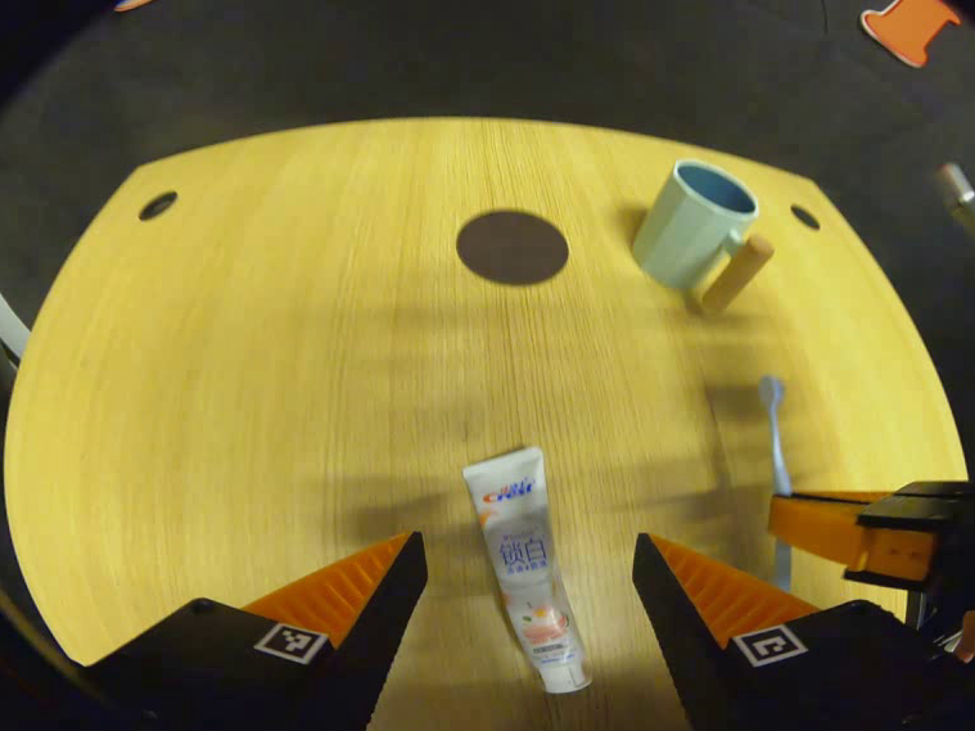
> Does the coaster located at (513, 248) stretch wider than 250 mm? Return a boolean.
false
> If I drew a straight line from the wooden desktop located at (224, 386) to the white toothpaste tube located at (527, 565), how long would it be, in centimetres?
Straight line: 25 cm.
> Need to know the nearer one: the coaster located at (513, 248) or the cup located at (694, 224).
That's the cup.
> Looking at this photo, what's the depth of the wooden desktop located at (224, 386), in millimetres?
The wooden desktop located at (224, 386) sits about 241 mm away.
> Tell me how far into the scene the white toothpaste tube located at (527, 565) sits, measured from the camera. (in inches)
Maybe 8 in.
